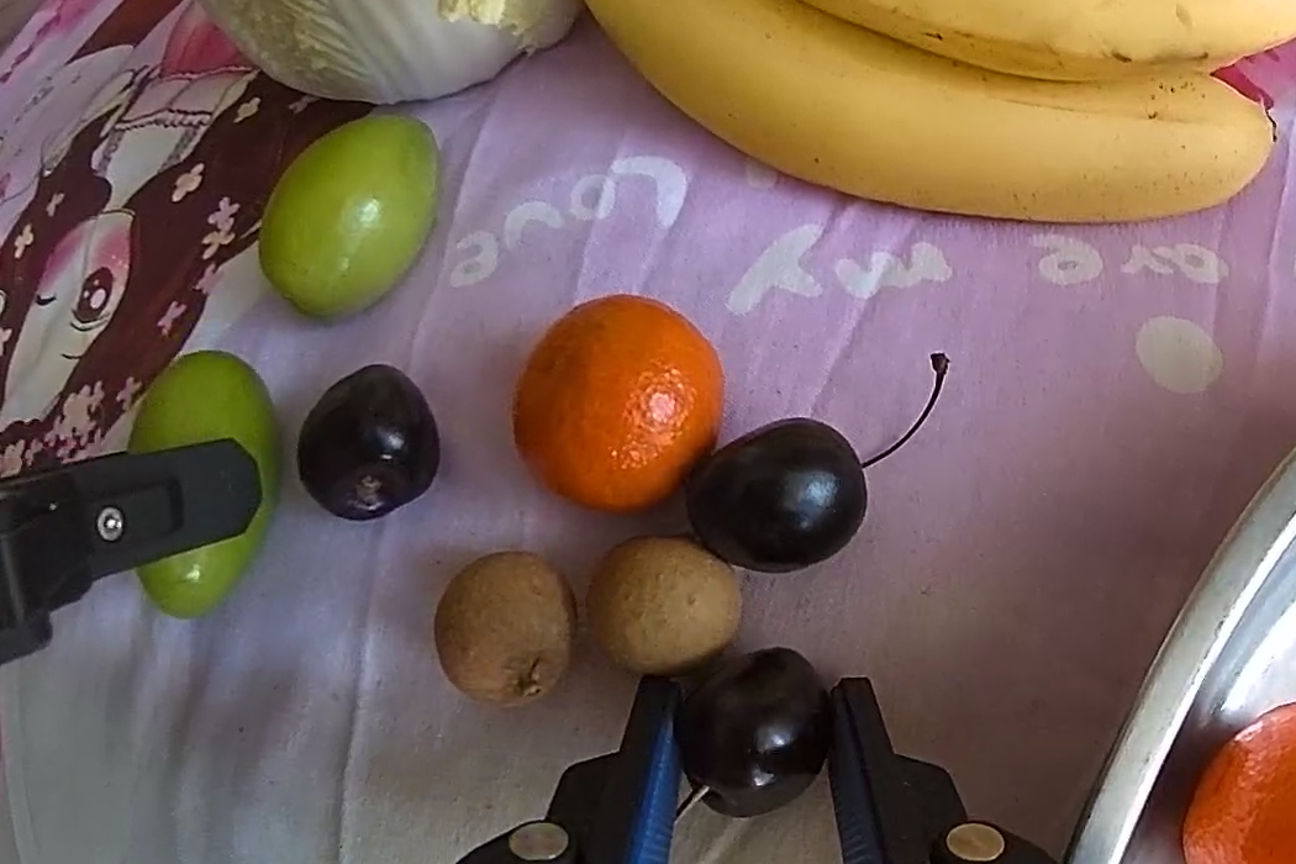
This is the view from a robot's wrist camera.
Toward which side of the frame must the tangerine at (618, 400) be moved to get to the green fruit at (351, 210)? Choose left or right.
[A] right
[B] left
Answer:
B
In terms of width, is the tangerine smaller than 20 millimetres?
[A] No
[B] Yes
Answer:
A
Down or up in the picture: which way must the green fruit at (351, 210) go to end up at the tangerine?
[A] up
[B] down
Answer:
B
